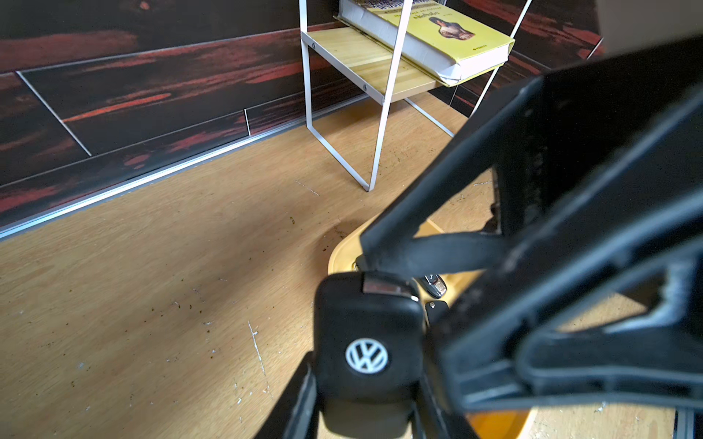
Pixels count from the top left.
Distance from camera to the spot at pixel column 322, row 312: does it exceed 10 cm? Answer in JSON. -> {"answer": false}
Give me the depth of the black car key located at column 367, row 353. Answer in centimeters. Answer in JSON. -> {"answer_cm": 7.1}
What depth does the camera see the spot at pixel column 328, row 221 at? Answer in centimeters. Answer in JSON. -> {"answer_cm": 39.3}
Which sits closer to the camera, the spot at pixel column 328, row 243 or the spot at pixel column 258, row 294, in this frame? Answer in JSON. -> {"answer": "spot at pixel column 258, row 294"}
Please give distance of the spot at pixel column 328, row 243 from the black car key located at column 367, row 353. Answer in centimeters. Answer in JSON. -> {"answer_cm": 30.2}
What is the Euclidean distance between the spot at pixel column 322, row 312 and the spot at pixel column 251, row 191? Answer in centimeters. Answer in JSON. -> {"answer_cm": 38.1}
how far apart the spot at pixel column 251, row 266 and the spot at pixel column 258, row 294
Answer in centimeters. Answer in JSON. -> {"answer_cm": 4.0}
